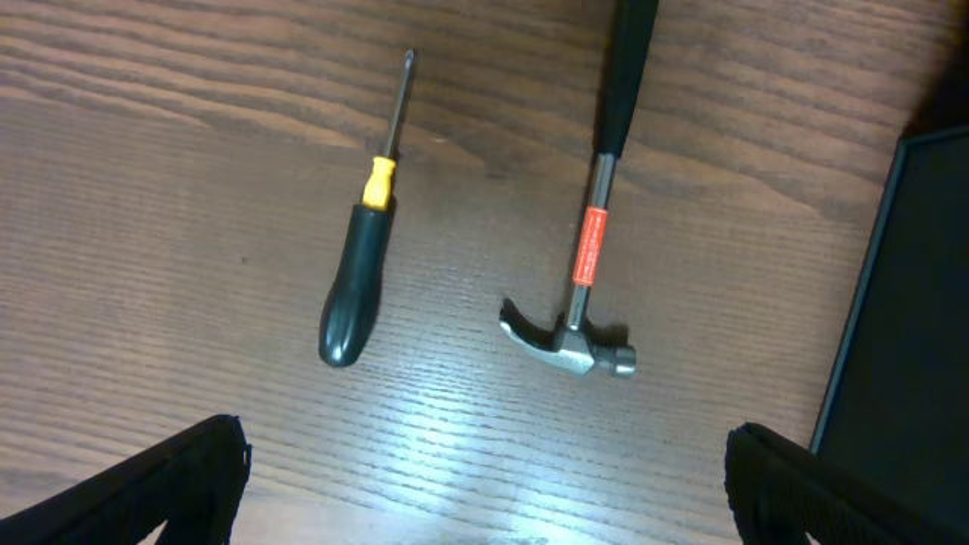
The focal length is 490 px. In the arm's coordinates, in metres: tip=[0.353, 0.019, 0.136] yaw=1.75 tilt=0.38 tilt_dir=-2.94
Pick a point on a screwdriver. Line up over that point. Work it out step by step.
Screwdriver: pixel (361, 273)
Where the gripper would land: (488, 320)
Error right in the image ≈ -0.059 m
Error up in the image ≈ 0.024 m
Image right, in the arm's axes = (cos(yaw), sin(yaw)) = (cos(1.75), sin(1.75)) = (-0.178, 0.984)
Image up, in the arm's axes = (-sin(yaw), cos(yaw)) = (-0.984, -0.178)
Move = error right * image right + error up * image up = -0.059 * (-0.178, 0.984) + 0.024 * (-0.984, -0.178) = (-0.013, -0.062) m
New position = tip + move = (0.353, 0.019) + (-0.013, -0.062) = (0.340, -0.043) m
Length of the move = sqrt((-0.013)^2 + (-0.062)^2) = 0.063 m
Lined up before moving (within 0.02 m)? 0.063 >= 0.02, so no
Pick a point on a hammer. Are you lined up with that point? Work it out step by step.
Hammer: pixel (583, 295)
Where the gripper would land: (488, 320)
Error right in the image ≈ 0.043 m
Error up in the image ≈ 0.015 m
Image right, in the arm's axes = (cos(yaw), sin(yaw)) = (cos(1.75), sin(1.75)) = (-0.178, 0.984)
Image up, in the arm's axes = (-sin(yaw), cos(yaw)) = (-0.984, -0.178)
Move = error right * image right + error up * image up = 0.043 * (-0.178, 0.984) + 0.015 * (-0.984, -0.178) = (-0.022, 0.040) m
New position = tip + move = (0.353, 0.019) + (-0.022, 0.040) = (0.331, 0.059) m
Length of the move = sqrt((-0.022)^2 + 0.040^2) = 0.046 m
Lined up (within 0.02 m)? 0.046 >= 0.02, so no
